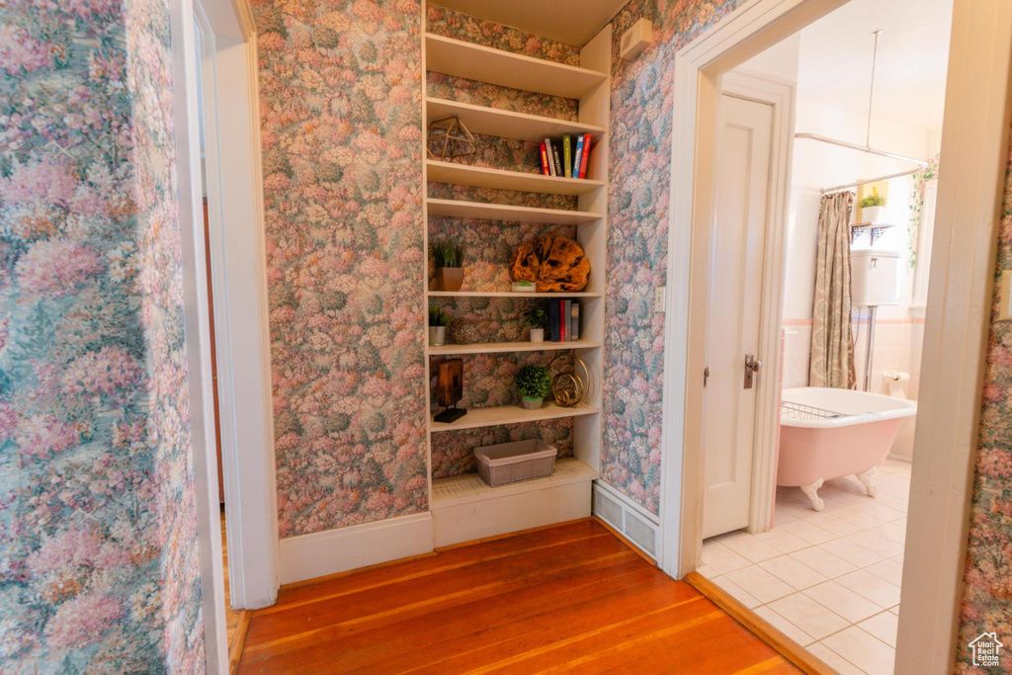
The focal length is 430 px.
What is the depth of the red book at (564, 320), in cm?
250.8
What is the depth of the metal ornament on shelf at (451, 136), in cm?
220.9
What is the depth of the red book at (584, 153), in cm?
240.6
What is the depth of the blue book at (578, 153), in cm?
241.2
